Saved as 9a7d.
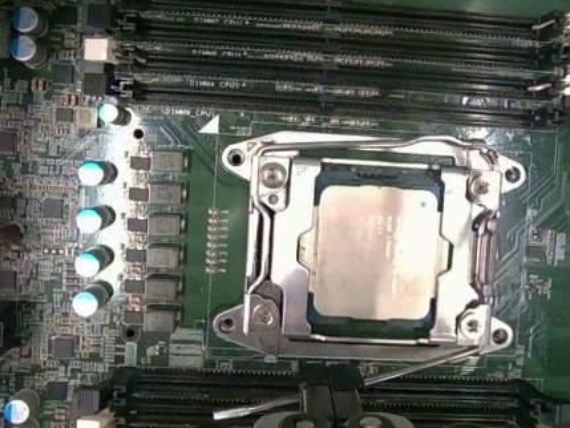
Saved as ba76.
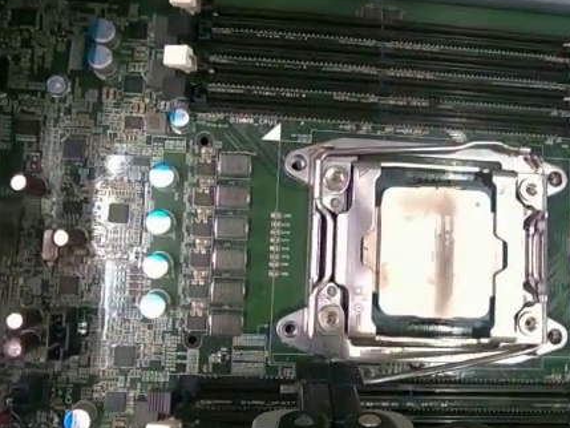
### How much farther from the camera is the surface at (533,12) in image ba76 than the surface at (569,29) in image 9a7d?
3 centimetres

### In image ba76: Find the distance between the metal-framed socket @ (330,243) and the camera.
~18 centimetres

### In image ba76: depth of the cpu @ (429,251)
~18 centimetres

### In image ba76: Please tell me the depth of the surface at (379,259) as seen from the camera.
~18 centimetres

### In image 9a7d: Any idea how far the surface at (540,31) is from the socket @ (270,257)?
~12 centimetres

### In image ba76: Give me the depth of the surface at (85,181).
~18 centimetres

